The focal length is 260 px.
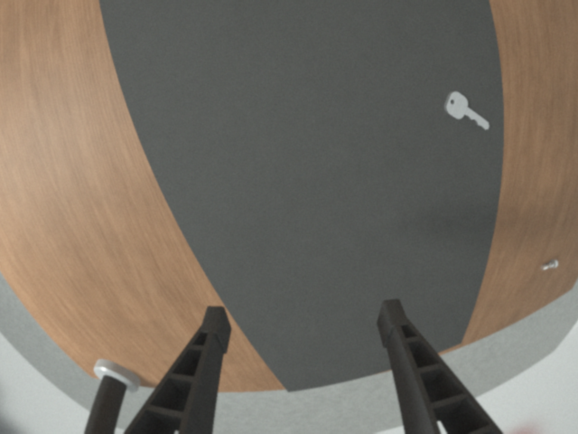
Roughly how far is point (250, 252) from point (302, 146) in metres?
0.098

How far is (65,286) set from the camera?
0.782 ft

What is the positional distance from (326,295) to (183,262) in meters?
0.139

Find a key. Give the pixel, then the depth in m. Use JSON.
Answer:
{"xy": [462, 109], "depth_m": 0.158}

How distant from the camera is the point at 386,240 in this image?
21.7cm

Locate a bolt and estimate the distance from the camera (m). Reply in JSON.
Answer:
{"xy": [550, 264], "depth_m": 0.247}

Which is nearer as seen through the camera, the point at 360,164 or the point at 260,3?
the point at 260,3

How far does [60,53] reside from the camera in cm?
12.3

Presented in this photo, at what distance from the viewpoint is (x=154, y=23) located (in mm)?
127

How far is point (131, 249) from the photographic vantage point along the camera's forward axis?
0.697 feet

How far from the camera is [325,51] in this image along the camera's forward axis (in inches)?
5.67

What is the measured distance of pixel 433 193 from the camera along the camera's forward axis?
19.6cm

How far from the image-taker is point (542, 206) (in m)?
0.208

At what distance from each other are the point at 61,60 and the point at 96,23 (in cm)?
4.4

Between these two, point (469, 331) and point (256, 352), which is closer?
point (256, 352)

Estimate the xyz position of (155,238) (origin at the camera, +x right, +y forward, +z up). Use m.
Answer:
(-0.117, 0.208, -0.019)

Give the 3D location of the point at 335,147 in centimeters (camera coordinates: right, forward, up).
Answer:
(3.3, 17.7, 4.9)

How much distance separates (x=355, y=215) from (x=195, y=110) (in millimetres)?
144
